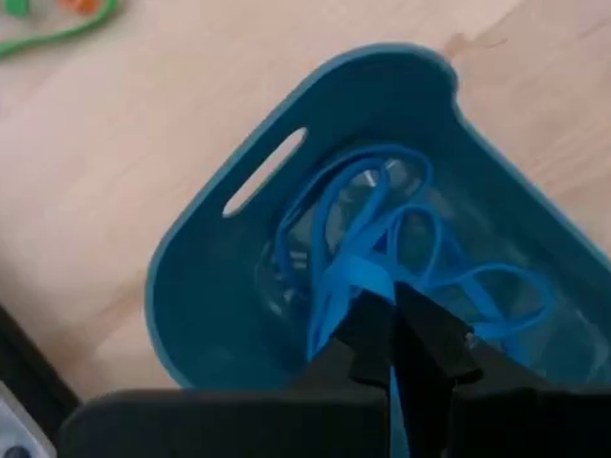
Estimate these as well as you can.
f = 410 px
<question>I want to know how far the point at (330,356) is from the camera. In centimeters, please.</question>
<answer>6.5 cm</answer>
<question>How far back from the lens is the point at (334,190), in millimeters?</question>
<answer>150 mm</answer>
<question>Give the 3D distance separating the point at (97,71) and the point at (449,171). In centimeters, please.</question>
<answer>14.1 cm</answer>
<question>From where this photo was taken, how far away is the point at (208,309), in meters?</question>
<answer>0.128 m</answer>
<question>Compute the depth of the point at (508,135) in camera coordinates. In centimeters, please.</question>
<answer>14.9 cm</answer>
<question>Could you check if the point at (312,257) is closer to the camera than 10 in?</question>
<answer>yep</answer>
